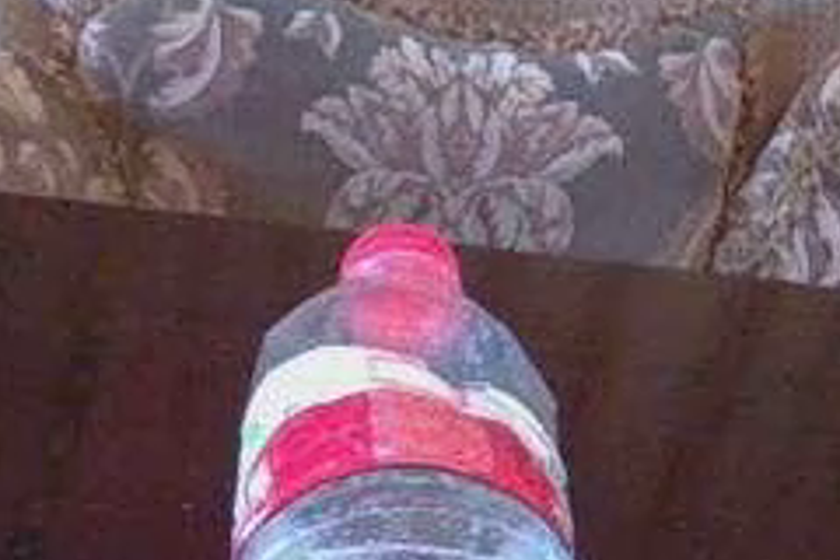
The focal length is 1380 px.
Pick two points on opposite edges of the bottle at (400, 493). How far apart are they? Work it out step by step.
True span ≈ 6.1 cm
Edges: (236, 493), (565, 493)
Span in pixels = 565 − 236 = 329 px
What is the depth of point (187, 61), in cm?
133.6
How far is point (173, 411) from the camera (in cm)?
37.0
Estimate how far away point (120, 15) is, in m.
1.356
